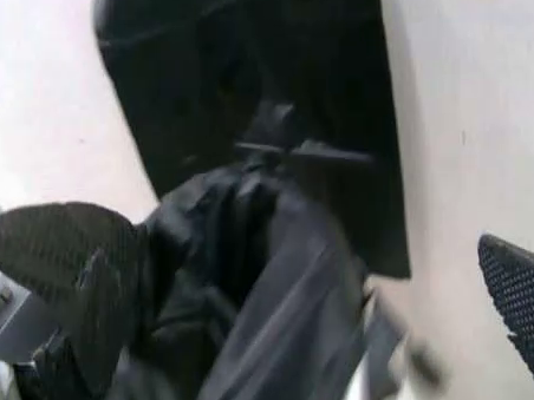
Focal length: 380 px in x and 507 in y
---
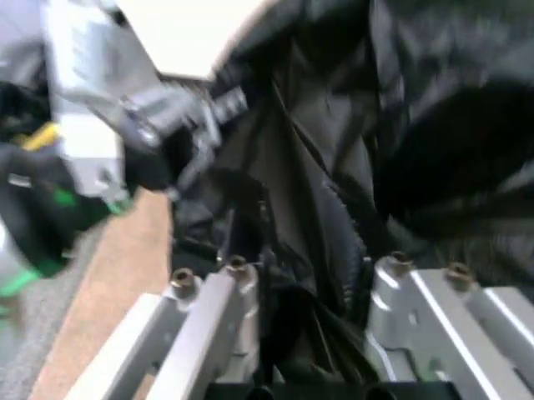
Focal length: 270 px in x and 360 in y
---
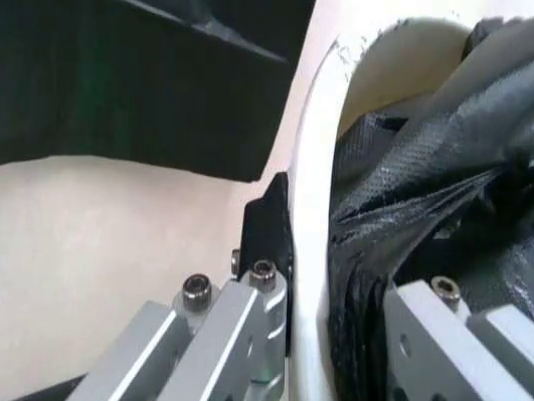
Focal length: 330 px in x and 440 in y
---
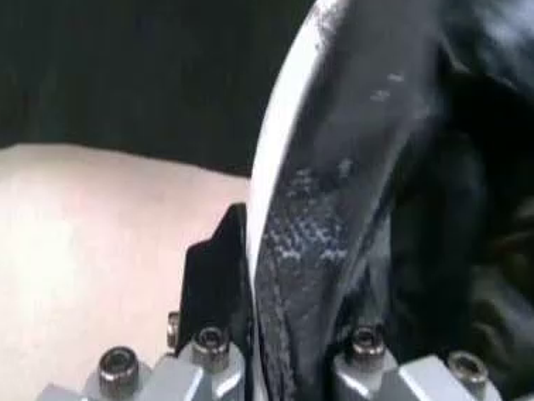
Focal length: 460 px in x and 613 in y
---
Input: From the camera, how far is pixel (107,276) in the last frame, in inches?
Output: 16.3 in
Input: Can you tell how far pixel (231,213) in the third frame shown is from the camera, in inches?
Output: 19.7 in
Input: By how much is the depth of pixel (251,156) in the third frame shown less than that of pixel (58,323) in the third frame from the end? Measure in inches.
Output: 10.7 in
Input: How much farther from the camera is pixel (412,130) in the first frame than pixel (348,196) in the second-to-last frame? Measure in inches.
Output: 11.2 in
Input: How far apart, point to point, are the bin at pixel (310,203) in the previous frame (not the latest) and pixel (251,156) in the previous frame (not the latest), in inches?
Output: 11.2 in
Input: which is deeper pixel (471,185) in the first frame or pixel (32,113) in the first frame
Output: Pixel (32,113) in the first frame
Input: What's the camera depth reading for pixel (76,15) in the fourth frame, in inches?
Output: 10.7 in
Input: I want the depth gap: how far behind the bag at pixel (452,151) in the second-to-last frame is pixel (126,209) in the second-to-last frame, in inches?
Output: 11.1 in
